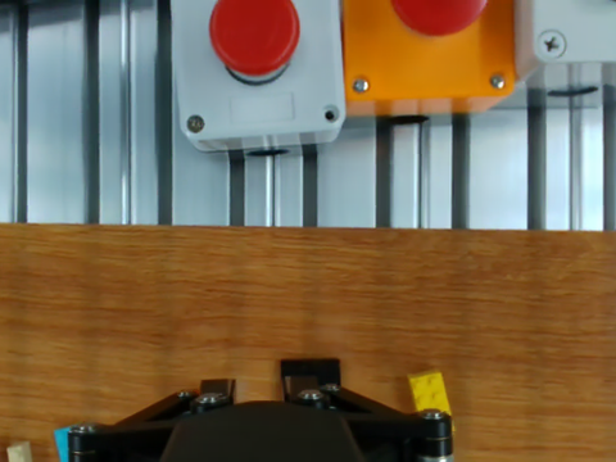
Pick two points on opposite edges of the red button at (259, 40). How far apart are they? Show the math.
True span ≈ 3.3 cm
Opposite edges: (211, 40), (298, 40)
Span in pixels = 298 − 211 = 87 px
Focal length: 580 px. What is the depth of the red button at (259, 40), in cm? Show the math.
Depth = focal length × true span / span in pixels = 580 × 3.3 / 87 = 22.0 cm
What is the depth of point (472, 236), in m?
0.312
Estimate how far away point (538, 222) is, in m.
0.312
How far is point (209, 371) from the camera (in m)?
0.317
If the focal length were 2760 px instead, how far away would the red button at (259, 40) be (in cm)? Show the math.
Depth = focal length × true span / span in pixels = 2760 × 3.3 / 87 = 104.7 cm
